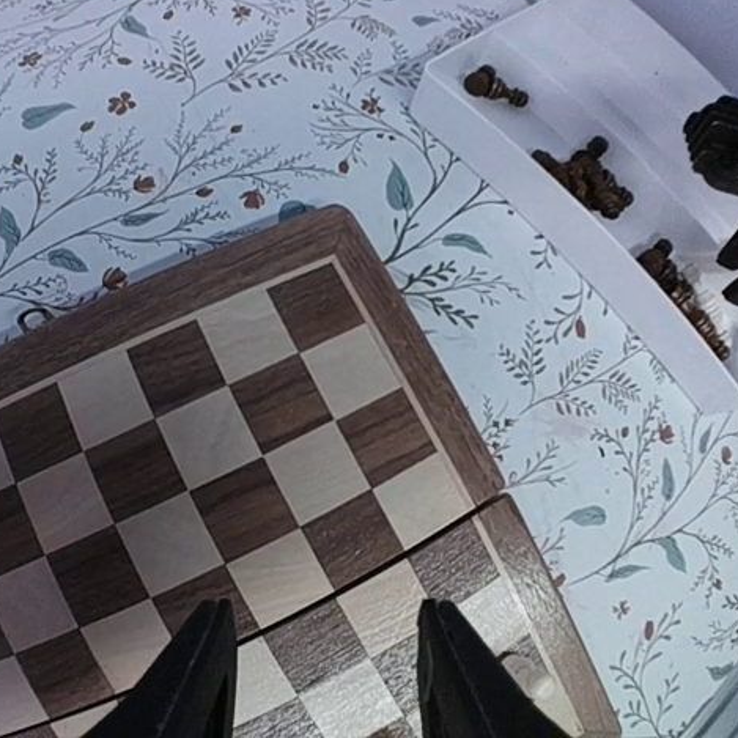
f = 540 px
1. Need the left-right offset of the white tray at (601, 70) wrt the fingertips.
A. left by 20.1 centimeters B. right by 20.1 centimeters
B
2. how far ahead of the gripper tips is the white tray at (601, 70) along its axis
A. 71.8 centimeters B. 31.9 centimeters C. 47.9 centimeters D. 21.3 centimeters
B
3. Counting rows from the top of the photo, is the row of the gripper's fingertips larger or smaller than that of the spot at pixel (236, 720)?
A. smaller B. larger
A
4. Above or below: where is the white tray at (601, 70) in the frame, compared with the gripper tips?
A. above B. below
A
